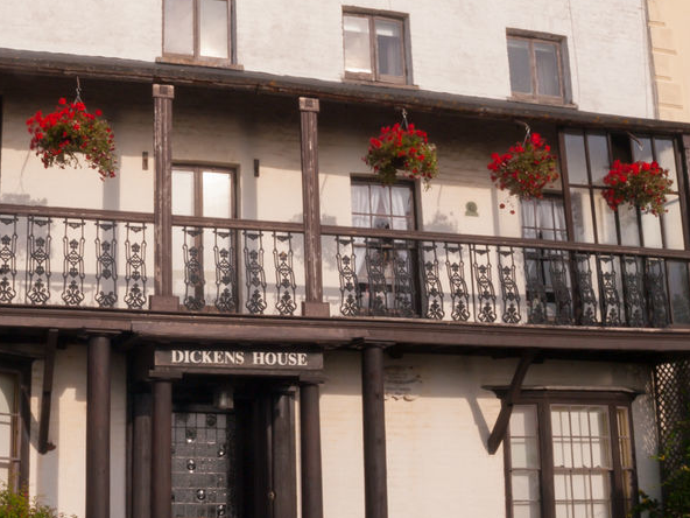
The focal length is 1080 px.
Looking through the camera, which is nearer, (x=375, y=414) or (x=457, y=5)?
(x=375, y=414)

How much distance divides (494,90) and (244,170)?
3.70 metres

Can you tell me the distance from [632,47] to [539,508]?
6.52m

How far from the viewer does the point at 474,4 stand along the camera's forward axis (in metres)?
15.0

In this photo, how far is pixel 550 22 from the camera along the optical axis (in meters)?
15.4

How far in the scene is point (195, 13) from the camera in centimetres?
1369

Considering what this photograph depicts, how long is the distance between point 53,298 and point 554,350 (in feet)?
19.0

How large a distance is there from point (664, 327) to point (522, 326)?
6.29 feet

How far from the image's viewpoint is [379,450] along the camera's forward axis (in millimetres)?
11622

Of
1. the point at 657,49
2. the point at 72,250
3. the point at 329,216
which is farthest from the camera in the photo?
the point at 657,49

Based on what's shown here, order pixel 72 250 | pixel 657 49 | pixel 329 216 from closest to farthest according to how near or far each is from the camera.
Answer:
pixel 72 250, pixel 329 216, pixel 657 49

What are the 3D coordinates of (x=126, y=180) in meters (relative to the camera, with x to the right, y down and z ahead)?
(-2.56, -0.93, 12.53)

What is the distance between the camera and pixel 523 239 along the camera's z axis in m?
12.7

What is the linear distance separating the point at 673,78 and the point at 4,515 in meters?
10.8

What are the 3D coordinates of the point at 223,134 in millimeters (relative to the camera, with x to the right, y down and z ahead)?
(-1484, -1510, 13132)

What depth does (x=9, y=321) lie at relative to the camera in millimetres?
10417

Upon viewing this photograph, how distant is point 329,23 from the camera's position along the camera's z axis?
14.2 metres

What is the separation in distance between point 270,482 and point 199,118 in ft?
14.5

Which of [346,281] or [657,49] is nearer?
[346,281]

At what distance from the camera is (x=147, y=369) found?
11068mm

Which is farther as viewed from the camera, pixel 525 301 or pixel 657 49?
pixel 657 49

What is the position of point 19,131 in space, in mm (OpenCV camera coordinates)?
(-3754, -1488, 12176)

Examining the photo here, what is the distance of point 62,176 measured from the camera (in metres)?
12.2
